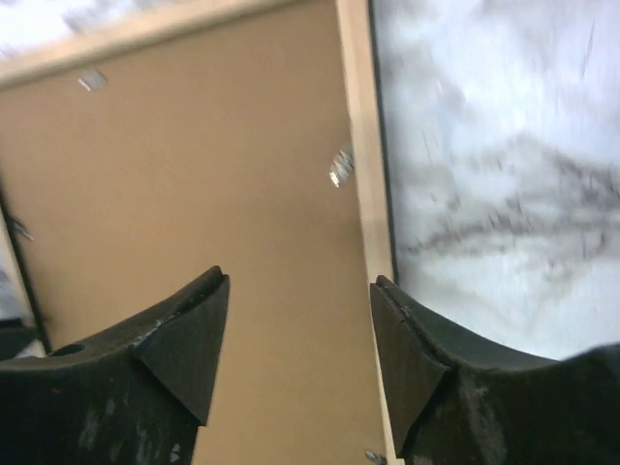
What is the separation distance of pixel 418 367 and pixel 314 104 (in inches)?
6.64

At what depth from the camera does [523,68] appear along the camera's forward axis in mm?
187

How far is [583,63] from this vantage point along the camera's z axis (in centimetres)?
17.9

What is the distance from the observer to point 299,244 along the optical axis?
0.792 ft

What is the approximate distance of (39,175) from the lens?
0.304 m

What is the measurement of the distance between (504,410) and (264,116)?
0.685 ft

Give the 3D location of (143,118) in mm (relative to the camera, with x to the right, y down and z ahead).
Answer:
(-115, -79, 256)

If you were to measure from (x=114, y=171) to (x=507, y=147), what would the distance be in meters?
0.258

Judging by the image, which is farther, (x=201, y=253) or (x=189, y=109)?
(x=201, y=253)

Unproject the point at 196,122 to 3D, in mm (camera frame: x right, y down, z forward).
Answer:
(-75, -73, 244)

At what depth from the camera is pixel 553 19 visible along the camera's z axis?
178 mm

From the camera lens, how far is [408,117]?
21.0 cm

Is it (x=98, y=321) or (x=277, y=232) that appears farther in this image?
(x=98, y=321)

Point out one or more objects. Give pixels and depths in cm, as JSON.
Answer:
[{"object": "board", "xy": [195, 194], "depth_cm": 25.7}]

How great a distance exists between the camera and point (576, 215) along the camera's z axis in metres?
0.195

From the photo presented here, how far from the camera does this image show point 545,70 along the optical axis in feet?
0.604

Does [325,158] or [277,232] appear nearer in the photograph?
[325,158]

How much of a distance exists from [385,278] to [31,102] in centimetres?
31.0
